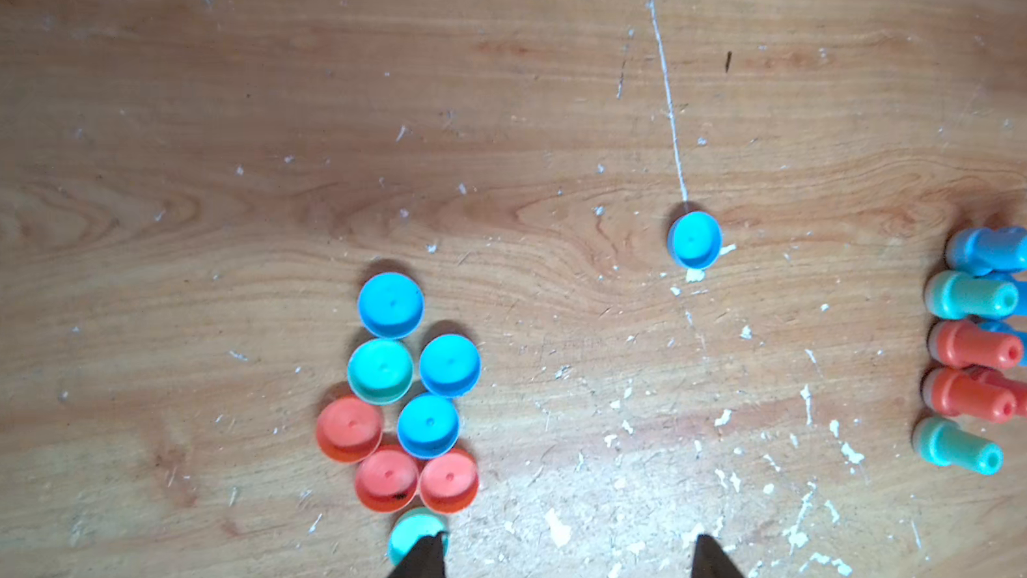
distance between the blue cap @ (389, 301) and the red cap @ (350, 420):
5 cm
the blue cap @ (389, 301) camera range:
19 cm
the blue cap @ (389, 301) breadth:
3 cm
